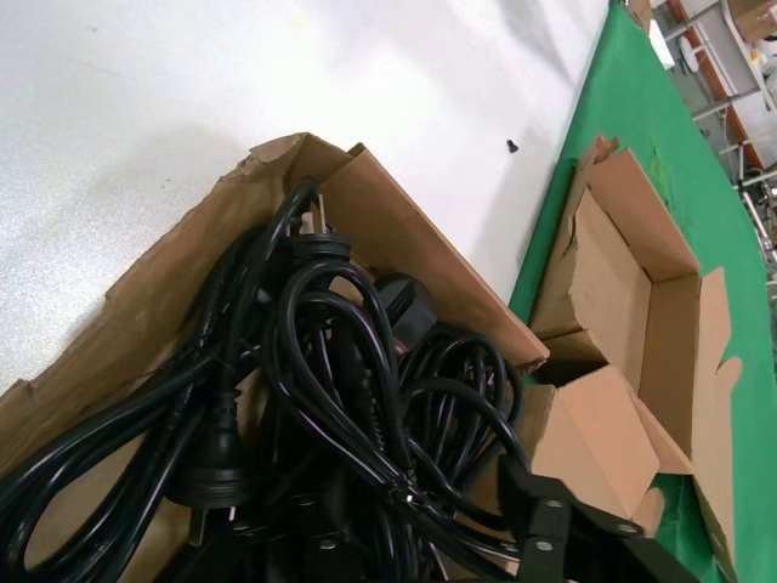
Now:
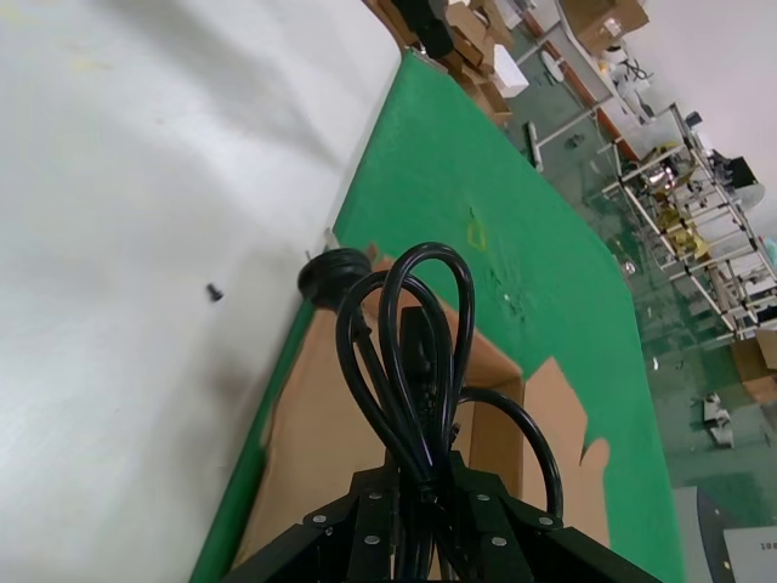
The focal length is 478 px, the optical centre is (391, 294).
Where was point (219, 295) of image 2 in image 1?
[515, 148]
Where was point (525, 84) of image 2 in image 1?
[671, 63]
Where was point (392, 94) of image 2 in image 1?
[604, 36]
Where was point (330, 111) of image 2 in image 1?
[566, 39]
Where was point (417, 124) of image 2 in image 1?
[621, 66]
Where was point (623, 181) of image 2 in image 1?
[743, 186]
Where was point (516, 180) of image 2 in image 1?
[686, 135]
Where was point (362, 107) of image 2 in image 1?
[585, 42]
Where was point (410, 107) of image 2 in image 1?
[617, 50]
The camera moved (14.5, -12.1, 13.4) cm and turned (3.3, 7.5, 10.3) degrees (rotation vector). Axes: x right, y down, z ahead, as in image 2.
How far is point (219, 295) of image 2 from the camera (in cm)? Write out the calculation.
In image 1: (515, 148)
Lens distortion: small
With the camera's turn undone = (515, 148) rotated by (-3.3, -7.5, -10.3) degrees = (425, 167)
Disparity in x = 425 - 219 = 206 px
Pixels from centre = 425 - 391 = 34 px
Depth = (focal length · move right - pixels from centre · move ahead) / disparity = (478 · 14.5 - 34 · 13.4) / 206 = (6931 - 455.6) / 206 = 6475.4 / 206 = 31.4 cm
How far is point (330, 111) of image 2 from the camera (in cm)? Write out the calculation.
In image 1: (566, 39)
Lens distortion: small
With the camera's turn undone = (566, 39) rotated by (-3.3, -7.5, -10.3) degrees = (452, 61)
Disparity in x = 452 - 330 = 122 px
Pixels from centre = 452 - 391 = 61 px
Depth = (focal length · move right - pixels from centre · move ahead) / disparity = (478 · 14.5 - 61 · 13.4) / 122 = (6931 - 817.4) / 122 = 6113.6 / 122 = 50.1 cm
